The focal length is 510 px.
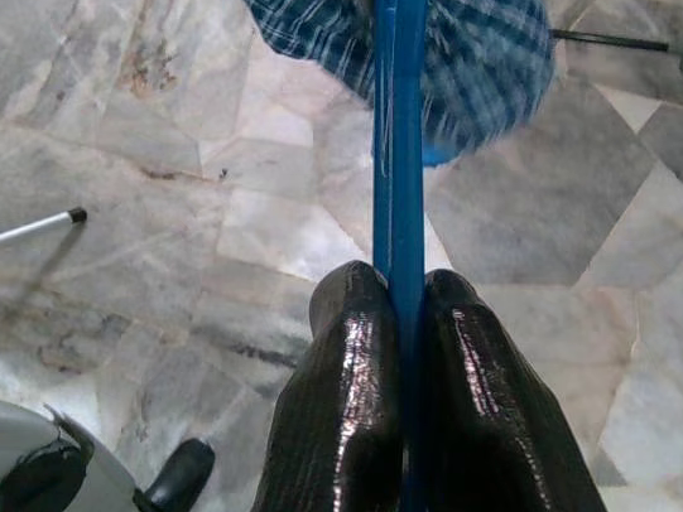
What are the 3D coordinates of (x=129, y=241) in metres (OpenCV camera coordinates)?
(-0.392, -0.026, 0.966)

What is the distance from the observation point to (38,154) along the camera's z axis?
1.095m

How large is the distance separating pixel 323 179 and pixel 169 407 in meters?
0.480

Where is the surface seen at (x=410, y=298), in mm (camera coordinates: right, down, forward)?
(11, 7, 80)

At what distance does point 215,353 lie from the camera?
2.771 feet

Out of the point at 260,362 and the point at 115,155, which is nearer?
the point at 260,362

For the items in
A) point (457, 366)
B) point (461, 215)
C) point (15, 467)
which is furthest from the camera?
point (461, 215)

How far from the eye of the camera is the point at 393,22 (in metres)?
0.101

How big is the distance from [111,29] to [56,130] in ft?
1.003

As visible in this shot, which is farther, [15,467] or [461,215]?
[461,215]

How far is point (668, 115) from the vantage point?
3.115 ft

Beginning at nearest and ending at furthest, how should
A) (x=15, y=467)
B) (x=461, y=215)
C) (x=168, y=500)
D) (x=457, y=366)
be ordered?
(x=457, y=366), (x=15, y=467), (x=168, y=500), (x=461, y=215)

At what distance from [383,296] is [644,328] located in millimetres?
877

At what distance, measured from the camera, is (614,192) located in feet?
2.972

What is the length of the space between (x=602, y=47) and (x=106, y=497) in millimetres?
1167

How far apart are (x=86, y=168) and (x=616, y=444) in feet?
3.539

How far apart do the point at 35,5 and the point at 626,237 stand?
4.799 feet

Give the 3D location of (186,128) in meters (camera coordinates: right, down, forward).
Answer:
(-0.319, -0.264, 1.075)

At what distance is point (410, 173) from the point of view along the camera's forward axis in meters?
0.091

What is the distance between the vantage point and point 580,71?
1034mm

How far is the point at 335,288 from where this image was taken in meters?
0.084

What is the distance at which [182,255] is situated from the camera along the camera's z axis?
937 mm

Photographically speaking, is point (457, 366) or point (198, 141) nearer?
point (457, 366)
